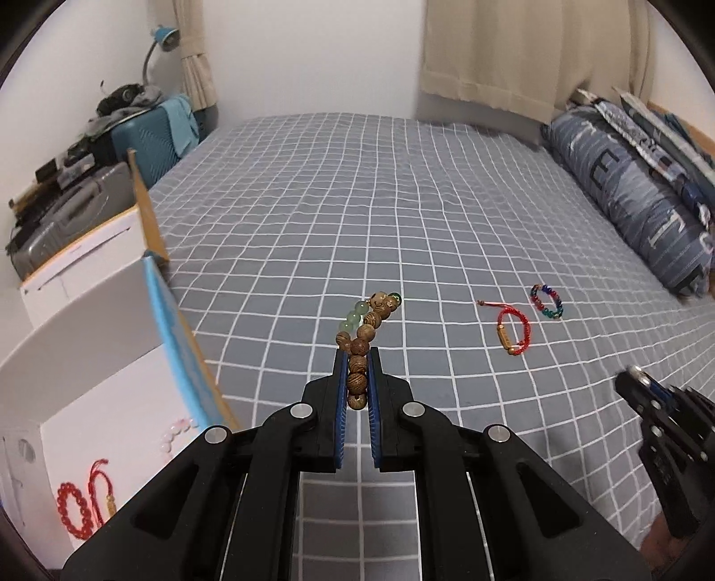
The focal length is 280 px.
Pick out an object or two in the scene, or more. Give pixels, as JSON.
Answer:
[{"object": "box", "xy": [103, 402]}, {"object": "wooden bracelet", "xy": [363, 344]}]

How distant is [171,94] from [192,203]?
64.4cm

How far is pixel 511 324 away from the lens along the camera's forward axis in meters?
0.320

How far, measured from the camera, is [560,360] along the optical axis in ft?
0.904

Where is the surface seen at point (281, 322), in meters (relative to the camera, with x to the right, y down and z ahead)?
(-0.088, 0.034, 0.316)

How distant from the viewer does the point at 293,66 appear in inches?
30.40

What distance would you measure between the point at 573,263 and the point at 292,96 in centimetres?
109.7

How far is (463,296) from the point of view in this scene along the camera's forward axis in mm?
358

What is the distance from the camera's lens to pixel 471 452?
0.061m

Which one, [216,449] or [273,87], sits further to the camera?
[273,87]

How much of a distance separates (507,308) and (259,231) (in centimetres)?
42.1

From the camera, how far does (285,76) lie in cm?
80.2

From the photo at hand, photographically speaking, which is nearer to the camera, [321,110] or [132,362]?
[132,362]

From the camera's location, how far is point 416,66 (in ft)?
2.479

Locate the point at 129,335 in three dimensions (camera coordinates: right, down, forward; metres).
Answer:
(-0.258, 0.047, 0.232)

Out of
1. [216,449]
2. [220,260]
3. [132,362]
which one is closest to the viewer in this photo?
[216,449]

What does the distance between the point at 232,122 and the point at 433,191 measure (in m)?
0.941

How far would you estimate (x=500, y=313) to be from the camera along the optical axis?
33.2 cm
